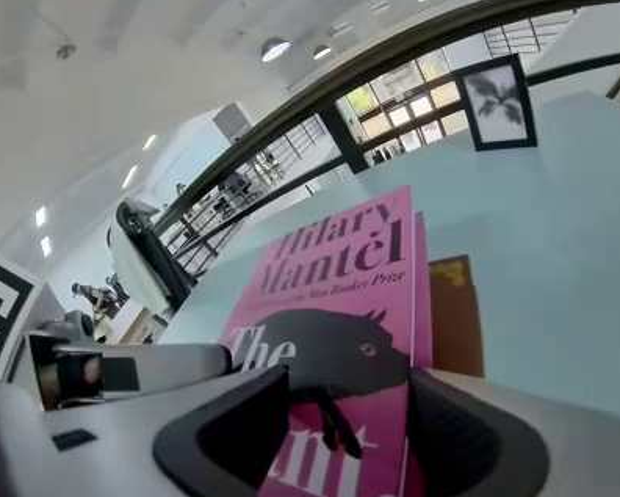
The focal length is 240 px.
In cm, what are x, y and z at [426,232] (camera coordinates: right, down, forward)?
(15.7, -2.2, 29.3)

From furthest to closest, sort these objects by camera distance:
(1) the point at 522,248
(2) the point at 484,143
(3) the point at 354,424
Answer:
(2) the point at 484,143 > (1) the point at 522,248 > (3) the point at 354,424

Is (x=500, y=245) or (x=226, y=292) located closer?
(x=500, y=245)

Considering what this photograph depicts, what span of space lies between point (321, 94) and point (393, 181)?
0.349 metres

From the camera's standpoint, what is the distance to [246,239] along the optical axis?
2.617ft

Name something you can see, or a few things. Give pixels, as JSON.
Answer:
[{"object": "brown book", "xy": [456, 323]}]

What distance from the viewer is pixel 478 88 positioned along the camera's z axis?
27.6 centimetres

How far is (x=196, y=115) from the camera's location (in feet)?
13.046

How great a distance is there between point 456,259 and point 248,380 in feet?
0.768

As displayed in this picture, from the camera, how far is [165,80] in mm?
3372

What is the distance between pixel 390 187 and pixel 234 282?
429 millimetres

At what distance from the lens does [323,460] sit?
8.9 centimetres

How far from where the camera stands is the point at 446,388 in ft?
0.231

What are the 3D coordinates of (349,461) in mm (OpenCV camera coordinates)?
(15, 96, 83)

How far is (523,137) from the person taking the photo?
0.876ft

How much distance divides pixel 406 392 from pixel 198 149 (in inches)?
278.97

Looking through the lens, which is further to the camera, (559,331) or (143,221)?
(143,221)

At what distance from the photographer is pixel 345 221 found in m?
0.176
